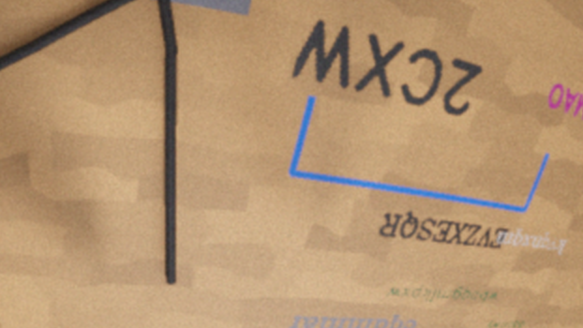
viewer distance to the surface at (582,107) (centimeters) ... 15.8
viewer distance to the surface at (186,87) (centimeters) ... 11.9
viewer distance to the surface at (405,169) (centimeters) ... 14.6
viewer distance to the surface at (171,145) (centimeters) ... 12.0
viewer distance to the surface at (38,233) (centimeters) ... 12.1
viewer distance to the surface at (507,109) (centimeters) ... 14.8
